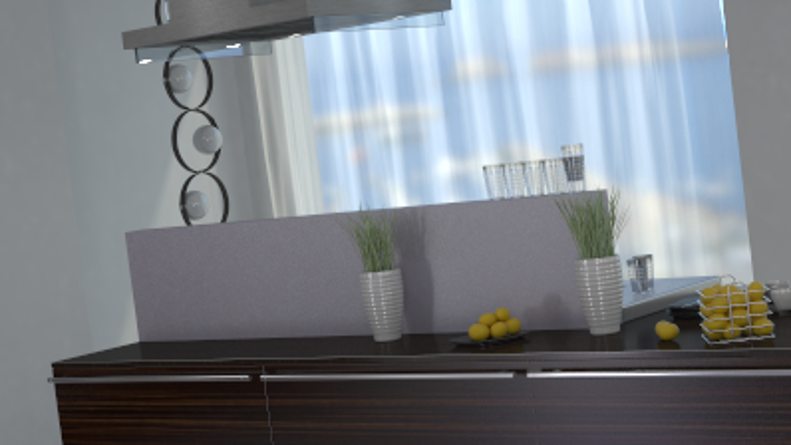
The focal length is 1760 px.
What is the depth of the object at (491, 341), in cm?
578.7
